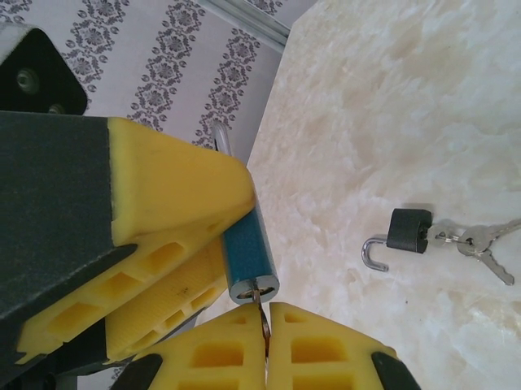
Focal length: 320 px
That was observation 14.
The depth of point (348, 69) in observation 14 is 41 cm.
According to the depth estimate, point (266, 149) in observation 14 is 57 cm from the camera.
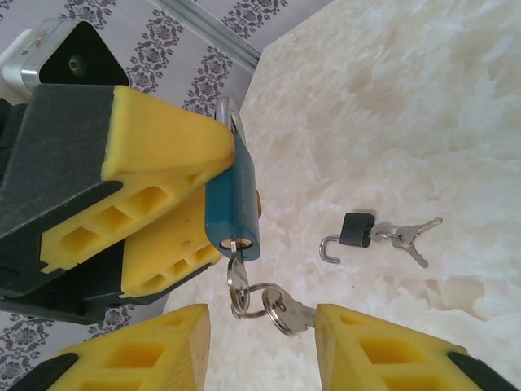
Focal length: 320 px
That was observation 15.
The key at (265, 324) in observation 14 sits 8 cm from the camera.
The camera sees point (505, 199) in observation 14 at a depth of 19 cm.
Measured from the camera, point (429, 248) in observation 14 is 23 cm away.
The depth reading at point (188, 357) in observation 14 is 6 cm.
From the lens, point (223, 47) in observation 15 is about 76 cm away.
